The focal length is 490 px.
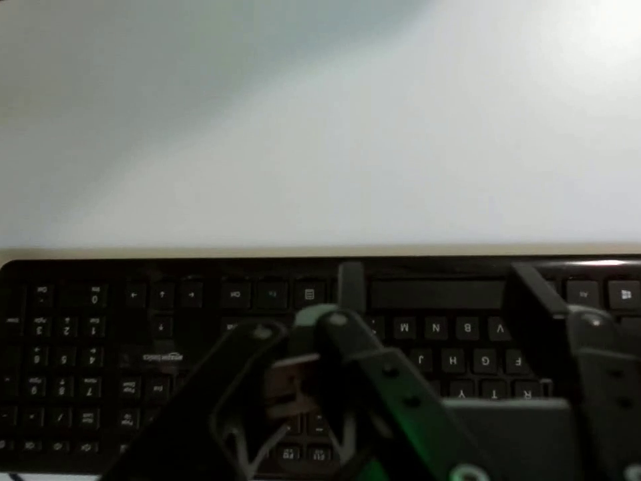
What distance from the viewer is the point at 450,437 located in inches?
2.96

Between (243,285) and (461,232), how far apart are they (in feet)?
0.475

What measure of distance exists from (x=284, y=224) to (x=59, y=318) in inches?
6.35

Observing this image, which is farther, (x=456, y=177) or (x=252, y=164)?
(x=252, y=164)

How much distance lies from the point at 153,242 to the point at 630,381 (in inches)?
12.19

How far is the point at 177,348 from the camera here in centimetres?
31.9

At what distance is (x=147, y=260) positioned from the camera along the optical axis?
0.331m

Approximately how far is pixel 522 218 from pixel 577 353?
22.3cm

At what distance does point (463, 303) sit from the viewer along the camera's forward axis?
29.4 cm

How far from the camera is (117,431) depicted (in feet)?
1.044

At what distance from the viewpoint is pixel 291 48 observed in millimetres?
338

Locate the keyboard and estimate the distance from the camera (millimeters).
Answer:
[79, 353], 329 millimeters

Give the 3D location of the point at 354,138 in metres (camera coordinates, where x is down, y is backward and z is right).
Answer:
(-0.068, -0.328, 0.023)

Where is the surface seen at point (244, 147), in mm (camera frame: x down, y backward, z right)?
(-63, -339, -52)

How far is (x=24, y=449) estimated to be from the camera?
1.067 feet

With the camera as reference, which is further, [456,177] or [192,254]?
[192,254]

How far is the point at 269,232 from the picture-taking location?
1.093ft

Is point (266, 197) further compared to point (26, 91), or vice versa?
point (26, 91)
